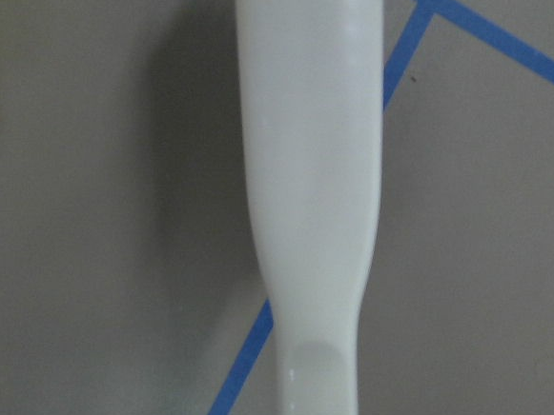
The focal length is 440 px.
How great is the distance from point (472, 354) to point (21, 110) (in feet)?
0.88

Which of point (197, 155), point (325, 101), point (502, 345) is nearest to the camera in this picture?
point (325, 101)

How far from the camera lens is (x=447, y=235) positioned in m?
0.24

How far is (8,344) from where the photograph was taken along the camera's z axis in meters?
0.22

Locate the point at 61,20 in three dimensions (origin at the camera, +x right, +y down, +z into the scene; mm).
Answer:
(-100, -87, 204)

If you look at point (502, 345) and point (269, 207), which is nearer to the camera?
point (269, 207)

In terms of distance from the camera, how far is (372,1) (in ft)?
0.36

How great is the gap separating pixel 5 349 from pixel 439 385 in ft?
0.77

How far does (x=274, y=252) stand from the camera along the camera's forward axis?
11.5 cm

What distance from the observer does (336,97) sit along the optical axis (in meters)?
0.11

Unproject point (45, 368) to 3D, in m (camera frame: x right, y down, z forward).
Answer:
(-0.121, 0.084, 0.228)

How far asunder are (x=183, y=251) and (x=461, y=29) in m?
0.18

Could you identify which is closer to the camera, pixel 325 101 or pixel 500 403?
pixel 325 101

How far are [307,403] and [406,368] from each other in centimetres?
15.0

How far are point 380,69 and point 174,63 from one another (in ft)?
0.42

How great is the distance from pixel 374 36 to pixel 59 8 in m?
0.16

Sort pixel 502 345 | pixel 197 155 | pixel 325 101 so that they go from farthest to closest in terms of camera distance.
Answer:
1. pixel 502 345
2. pixel 197 155
3. pixel 325 101

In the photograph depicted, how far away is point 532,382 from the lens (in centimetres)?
25.5

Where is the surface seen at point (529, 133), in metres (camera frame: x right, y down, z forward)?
(0.133, -0.039, 0.233)

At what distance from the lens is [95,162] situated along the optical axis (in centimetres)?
21.5

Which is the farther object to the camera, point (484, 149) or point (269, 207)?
point (484, 149)

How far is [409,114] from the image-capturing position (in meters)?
0.23

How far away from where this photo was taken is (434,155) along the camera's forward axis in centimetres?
23.0
